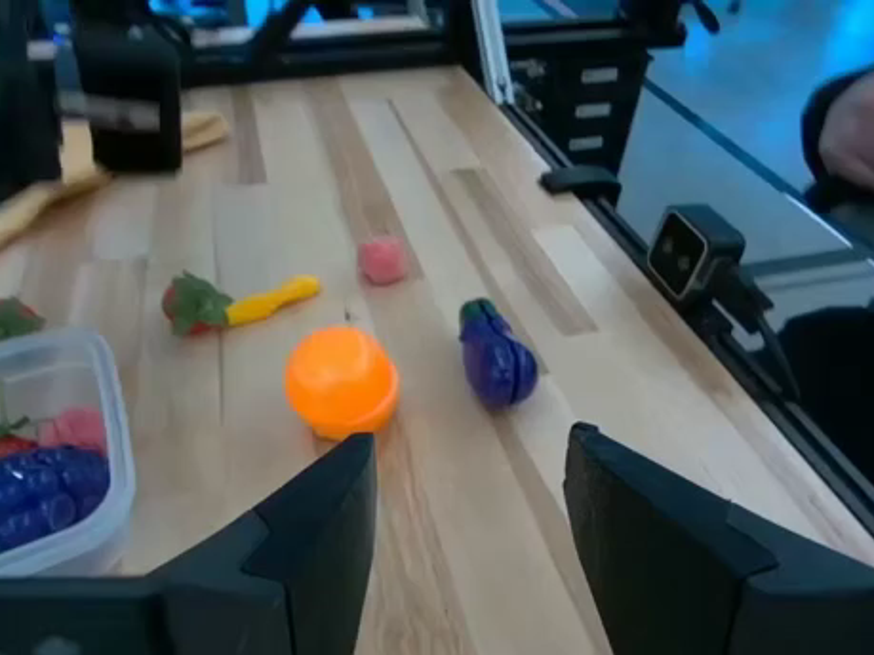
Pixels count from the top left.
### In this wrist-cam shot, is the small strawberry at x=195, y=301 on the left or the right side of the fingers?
Pretty sure it's left.

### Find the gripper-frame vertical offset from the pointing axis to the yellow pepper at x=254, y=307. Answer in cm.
The TCP, moving up or down in the end effector's frame to center on the yellow pepper at x=254, y=307, needs to go 4.7 centimeters down.

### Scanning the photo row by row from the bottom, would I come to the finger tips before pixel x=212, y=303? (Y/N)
Y.

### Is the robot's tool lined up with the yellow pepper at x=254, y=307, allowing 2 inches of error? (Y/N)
N

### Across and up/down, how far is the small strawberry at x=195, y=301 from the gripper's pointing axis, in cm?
You'd move 13.2 centimeters to the left and 3.8 centimeters down.

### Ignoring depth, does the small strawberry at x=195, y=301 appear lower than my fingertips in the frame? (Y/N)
N.

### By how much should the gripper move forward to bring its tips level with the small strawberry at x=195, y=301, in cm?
23.9 centimeters along the approach axis.

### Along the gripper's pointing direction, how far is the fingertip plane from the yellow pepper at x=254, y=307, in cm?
Close to 25.7 centimeters.

